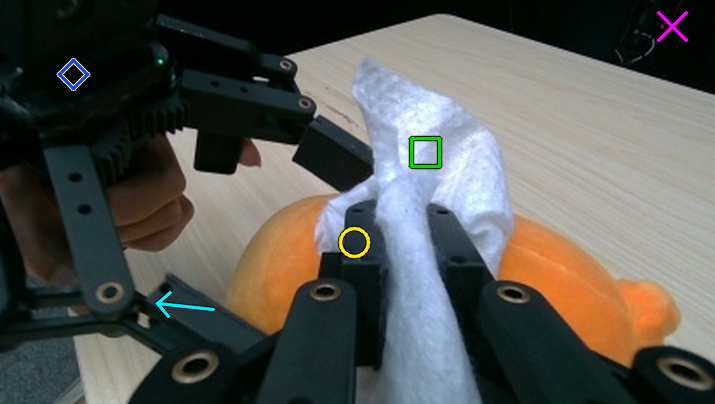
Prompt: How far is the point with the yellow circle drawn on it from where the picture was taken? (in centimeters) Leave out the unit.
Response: 8.3

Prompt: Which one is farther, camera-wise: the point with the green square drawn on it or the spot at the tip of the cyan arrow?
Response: point with the green square drawn on it

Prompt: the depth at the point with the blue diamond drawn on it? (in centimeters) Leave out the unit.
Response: 11.3

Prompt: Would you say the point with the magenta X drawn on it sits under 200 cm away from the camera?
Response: Yep

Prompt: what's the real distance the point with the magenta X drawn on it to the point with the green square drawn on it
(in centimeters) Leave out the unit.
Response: 173.8

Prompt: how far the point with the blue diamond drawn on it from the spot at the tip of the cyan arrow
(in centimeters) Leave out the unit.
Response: 7.7

